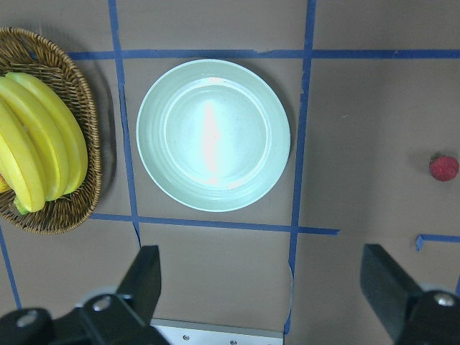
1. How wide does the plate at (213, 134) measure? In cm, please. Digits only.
19.6
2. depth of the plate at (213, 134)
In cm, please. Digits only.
43.9
